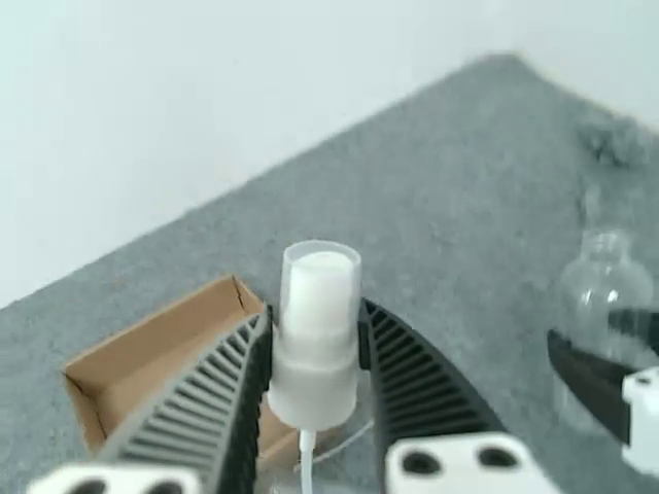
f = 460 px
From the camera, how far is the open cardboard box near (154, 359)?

0.413 m

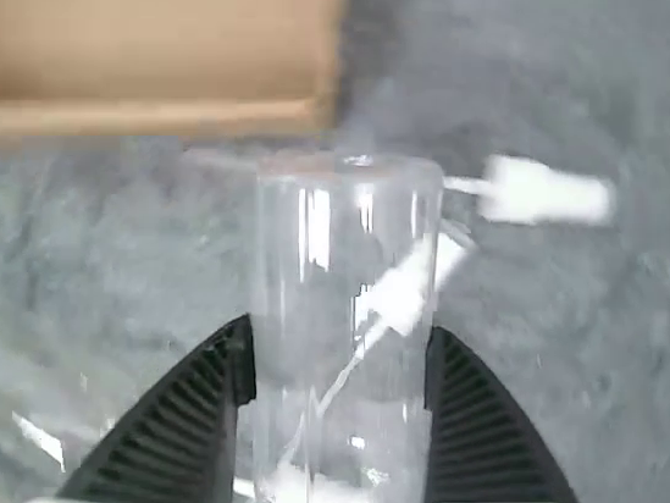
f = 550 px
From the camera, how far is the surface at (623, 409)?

0.211 m

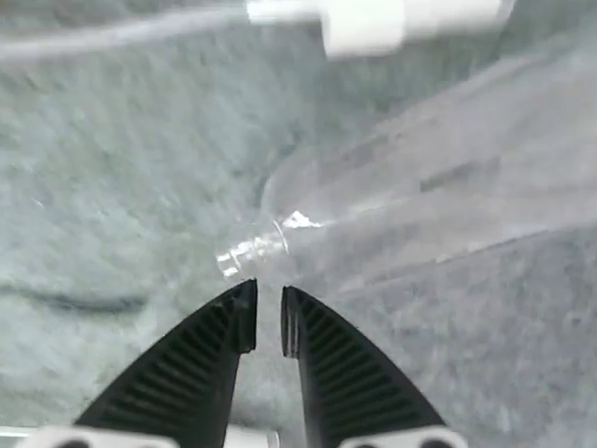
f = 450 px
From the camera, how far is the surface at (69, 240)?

0.152 m

